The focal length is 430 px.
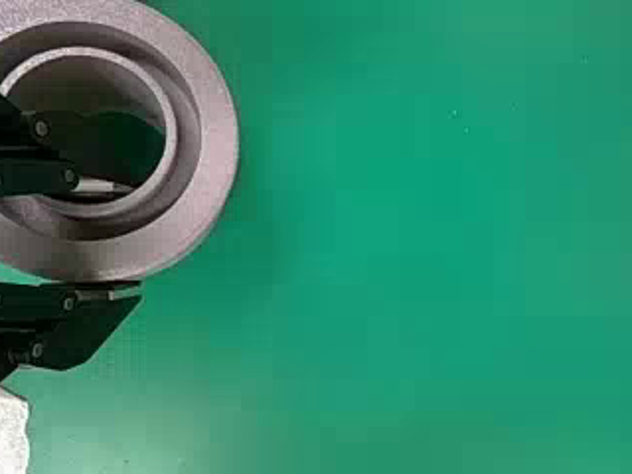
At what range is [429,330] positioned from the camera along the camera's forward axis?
264 mm

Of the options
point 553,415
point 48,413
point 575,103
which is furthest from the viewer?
point 575,103

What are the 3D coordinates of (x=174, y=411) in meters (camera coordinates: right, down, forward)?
(-0.074, 0.092, 0.222)

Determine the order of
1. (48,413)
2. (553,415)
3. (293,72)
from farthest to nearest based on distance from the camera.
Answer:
(553,415)
(293,72)
(48,413)

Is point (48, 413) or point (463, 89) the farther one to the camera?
point (463, 89)

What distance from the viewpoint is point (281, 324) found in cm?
24.1

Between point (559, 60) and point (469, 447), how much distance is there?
10.85 inches

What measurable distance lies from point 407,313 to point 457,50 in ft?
0.577

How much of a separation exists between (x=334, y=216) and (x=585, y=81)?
0.728 feet

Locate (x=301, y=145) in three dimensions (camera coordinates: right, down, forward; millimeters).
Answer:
(-9, -55, 255)

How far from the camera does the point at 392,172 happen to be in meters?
0.268

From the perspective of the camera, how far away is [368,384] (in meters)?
0.251

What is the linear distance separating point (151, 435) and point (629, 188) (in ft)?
1.186

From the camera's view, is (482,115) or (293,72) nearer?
(293,72)

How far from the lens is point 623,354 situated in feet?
0.981

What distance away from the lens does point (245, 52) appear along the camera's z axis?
253mm

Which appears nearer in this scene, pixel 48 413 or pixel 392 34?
pixel 48 413

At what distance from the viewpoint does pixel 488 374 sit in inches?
10.70

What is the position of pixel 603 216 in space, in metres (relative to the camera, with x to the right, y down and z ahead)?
(0.207, -0.015, 0.306)

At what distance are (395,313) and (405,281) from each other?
0.80 inches

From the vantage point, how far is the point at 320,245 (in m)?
0.252

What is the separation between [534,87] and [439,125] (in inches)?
3.23

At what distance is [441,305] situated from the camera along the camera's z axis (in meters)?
0.268
